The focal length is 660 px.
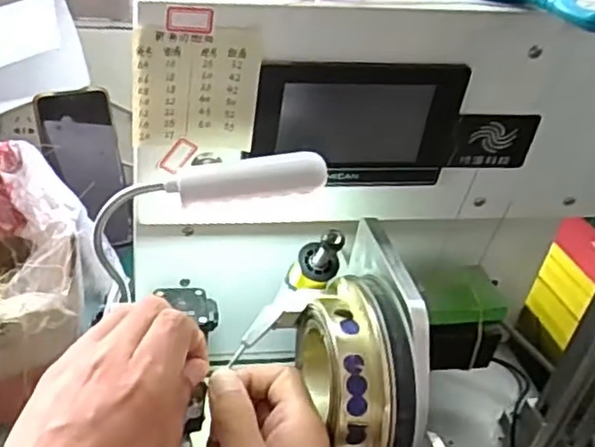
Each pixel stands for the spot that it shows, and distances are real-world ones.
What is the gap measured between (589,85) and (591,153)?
4.7 centimetres

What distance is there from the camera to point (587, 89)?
45.7 cm

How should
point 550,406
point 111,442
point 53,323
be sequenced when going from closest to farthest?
point 111,442
point 53,323
point 550,406

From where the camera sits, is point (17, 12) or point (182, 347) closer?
point (182, 347)

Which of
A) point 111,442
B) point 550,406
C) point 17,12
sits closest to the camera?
point 111,442

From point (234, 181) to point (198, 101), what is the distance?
6.7cm

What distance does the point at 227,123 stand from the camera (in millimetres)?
406

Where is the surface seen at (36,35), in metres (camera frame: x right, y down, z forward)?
(-0.273, -0.197, 0.656)

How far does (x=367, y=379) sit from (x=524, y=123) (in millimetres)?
204

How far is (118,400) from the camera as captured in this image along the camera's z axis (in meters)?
0.319

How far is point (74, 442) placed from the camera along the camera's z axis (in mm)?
310

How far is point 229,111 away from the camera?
401mm

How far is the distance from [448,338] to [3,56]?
0.519 meters

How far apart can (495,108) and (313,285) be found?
16.1 cm

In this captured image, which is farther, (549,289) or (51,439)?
(549,289)

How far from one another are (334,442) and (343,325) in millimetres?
66

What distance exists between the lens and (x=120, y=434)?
31.3 cm

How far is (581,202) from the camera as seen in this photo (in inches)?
20.29

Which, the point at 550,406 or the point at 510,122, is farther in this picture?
the point at 550,406

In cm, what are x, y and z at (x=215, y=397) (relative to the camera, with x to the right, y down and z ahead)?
(-4.9, 10.2, 38.4)

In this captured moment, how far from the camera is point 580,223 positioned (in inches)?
28.94

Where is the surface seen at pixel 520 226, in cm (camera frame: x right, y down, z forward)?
(17.7, 0.2, 56.2)

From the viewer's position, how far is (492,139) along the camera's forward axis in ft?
1.500
